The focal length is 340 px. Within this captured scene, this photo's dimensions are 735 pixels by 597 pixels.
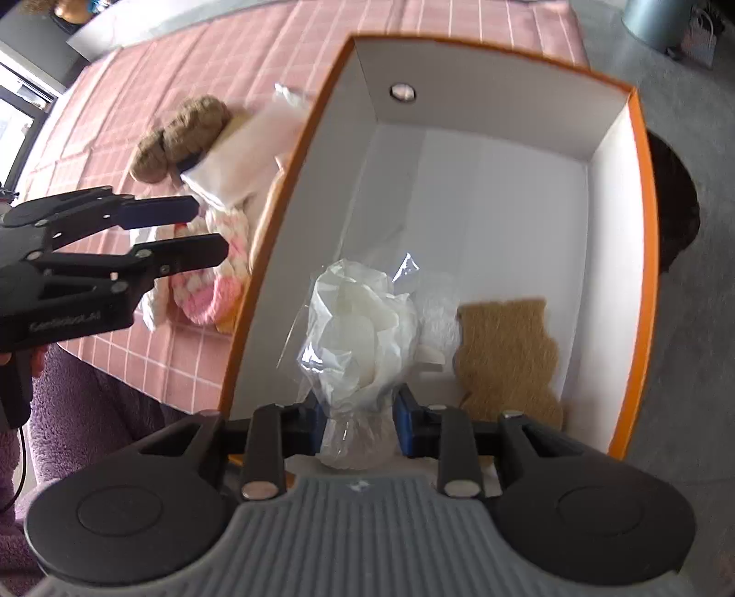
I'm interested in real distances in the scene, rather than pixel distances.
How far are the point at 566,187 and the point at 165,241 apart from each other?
31.1 cm

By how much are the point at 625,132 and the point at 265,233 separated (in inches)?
10.03

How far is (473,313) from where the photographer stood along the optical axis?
0.23 m

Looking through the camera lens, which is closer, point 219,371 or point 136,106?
point 219,371

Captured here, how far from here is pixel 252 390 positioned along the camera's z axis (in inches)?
7.70

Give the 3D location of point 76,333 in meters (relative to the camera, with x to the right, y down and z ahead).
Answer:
(-0.121, 0.010, 0.108)

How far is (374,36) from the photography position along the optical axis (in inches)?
7.39

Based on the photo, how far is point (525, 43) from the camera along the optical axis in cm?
28.4

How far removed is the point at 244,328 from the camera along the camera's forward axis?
0.18m

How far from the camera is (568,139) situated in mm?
235

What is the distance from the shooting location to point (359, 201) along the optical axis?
29.4 cm

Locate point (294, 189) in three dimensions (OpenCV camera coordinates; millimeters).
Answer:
(-41, -71, 193)

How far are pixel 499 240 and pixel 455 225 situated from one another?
3.8 centimetres

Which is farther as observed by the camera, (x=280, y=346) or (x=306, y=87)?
(x=306, y=87)

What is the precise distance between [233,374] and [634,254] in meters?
0.25

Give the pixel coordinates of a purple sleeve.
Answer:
(92,413)

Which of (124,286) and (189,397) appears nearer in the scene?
(124,286)

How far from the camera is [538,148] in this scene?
0.870 feet
